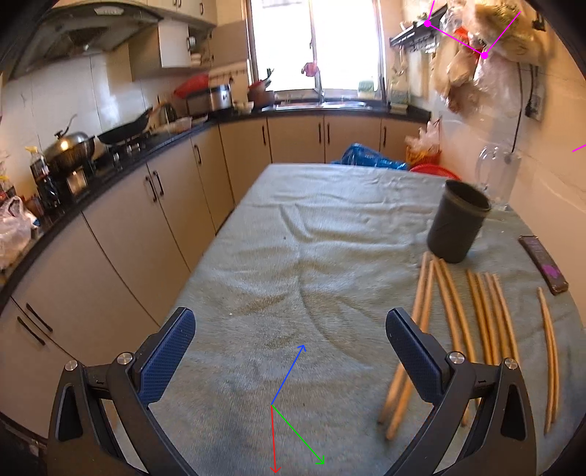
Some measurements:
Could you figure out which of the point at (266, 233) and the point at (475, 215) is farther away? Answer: the point at (266, 233)
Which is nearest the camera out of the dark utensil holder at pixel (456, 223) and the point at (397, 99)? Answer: the dark utensil holder at pixel (456, 223)
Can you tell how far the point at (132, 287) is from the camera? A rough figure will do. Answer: 76 centimeters
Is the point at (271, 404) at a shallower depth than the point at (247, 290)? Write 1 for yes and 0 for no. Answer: 1
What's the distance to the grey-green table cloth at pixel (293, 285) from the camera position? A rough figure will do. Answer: 27 centimeters
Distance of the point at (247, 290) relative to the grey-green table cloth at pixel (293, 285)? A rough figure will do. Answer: 6 centimeters
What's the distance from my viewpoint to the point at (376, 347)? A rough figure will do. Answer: 20 centimeters
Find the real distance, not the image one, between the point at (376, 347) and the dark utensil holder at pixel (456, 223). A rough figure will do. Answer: 20 centimeters
